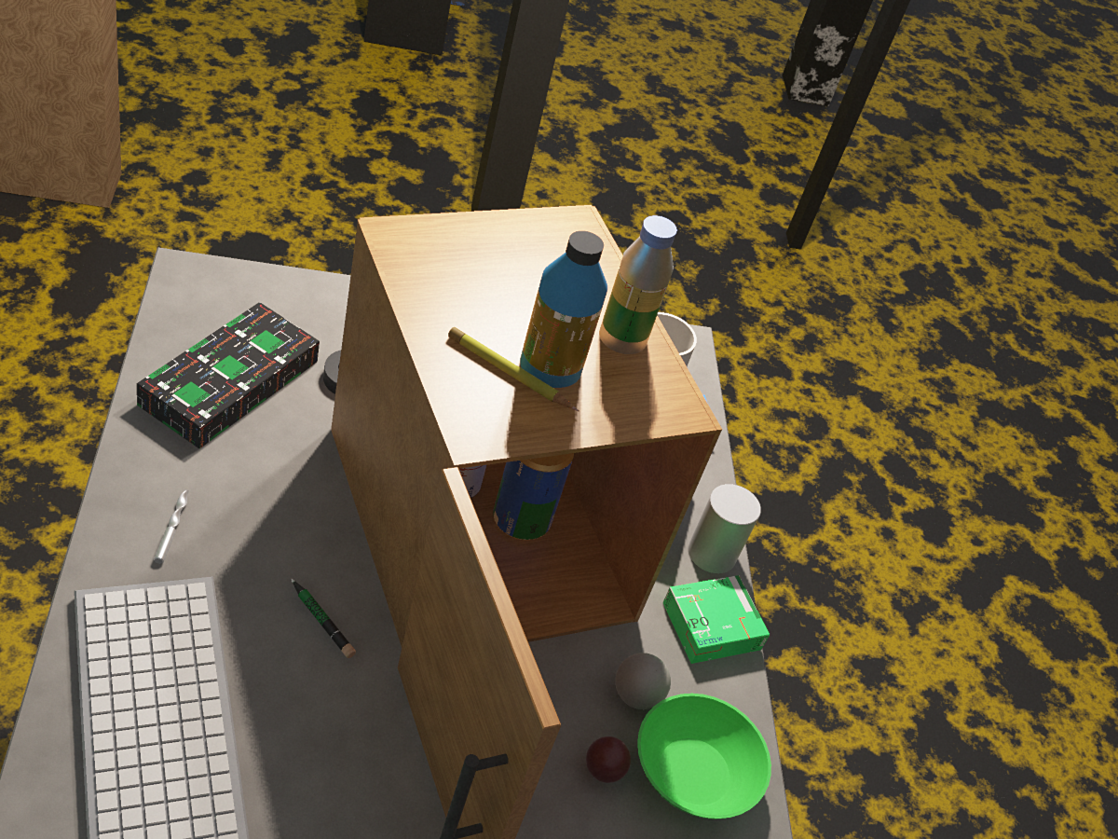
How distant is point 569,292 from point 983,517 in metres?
1.95

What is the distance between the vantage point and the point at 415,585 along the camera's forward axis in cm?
122.8

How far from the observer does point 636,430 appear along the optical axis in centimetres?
114.9

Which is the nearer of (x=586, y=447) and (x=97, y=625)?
(x=586, y=447)

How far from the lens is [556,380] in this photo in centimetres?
115.8

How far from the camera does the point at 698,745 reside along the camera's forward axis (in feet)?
4.23

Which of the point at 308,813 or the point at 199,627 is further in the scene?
the point at 199,627

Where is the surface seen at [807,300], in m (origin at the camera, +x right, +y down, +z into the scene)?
(0.609, -0.291, 3.194)

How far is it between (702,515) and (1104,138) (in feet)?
10.67

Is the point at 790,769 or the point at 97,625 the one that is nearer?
the point at 97,625

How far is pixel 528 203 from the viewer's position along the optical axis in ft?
10.59

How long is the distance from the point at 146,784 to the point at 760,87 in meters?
3.18

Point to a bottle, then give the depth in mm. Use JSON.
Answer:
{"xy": [565, 312], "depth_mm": 1101}

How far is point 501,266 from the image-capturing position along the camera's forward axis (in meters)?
1.27

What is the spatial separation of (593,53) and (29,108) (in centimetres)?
167.8

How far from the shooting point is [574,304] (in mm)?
1094

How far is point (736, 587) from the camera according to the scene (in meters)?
1.41

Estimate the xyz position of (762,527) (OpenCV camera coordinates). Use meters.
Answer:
(0.412, 0.218, 2.640)
